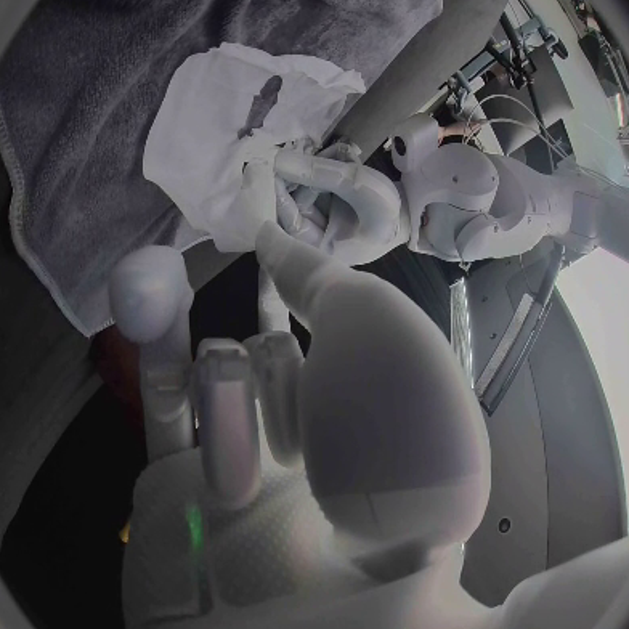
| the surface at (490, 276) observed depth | 186.7 cm |
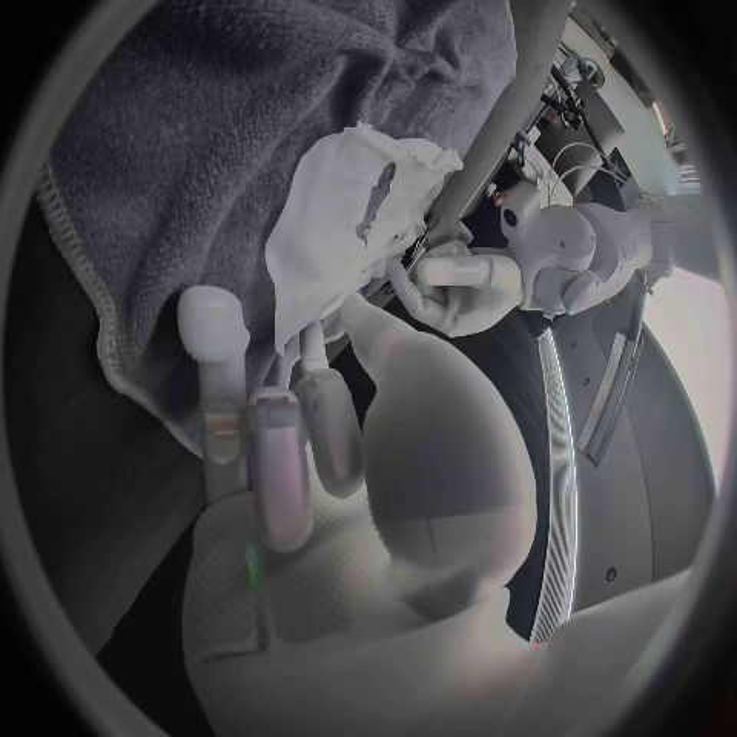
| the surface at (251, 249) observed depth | 6.8 cm |
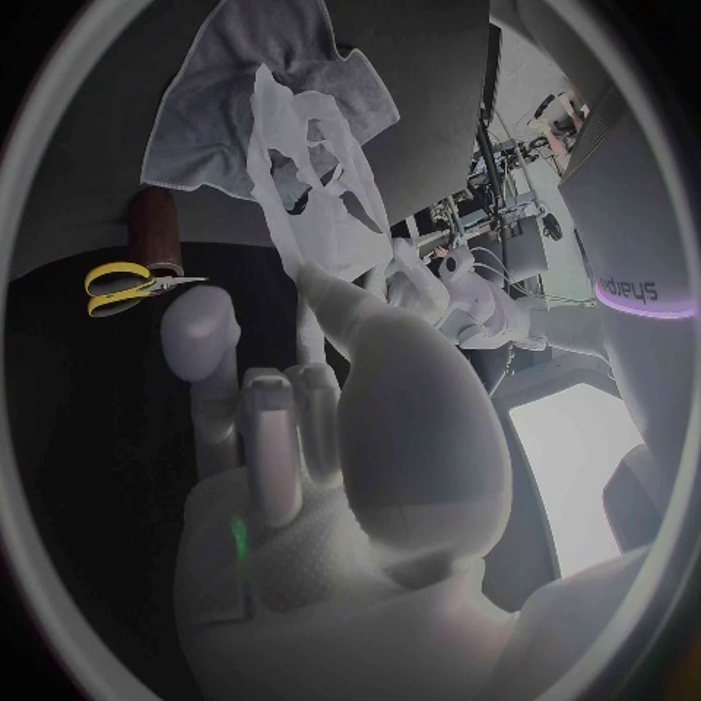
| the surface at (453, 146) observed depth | 32.2 cm |
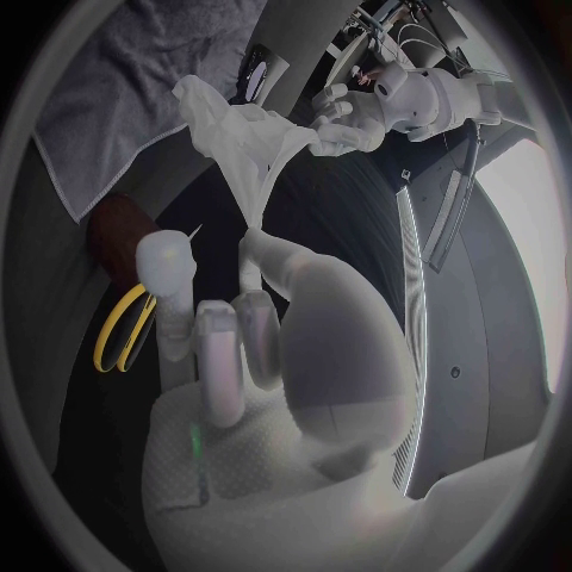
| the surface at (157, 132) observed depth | 13.9 cm |
